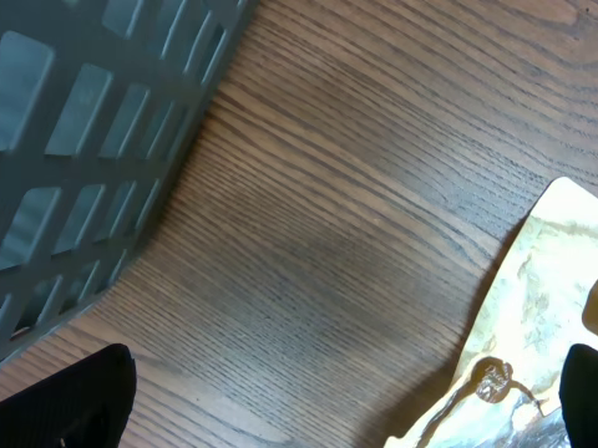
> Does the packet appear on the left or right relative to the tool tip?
right
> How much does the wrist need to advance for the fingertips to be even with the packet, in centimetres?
9
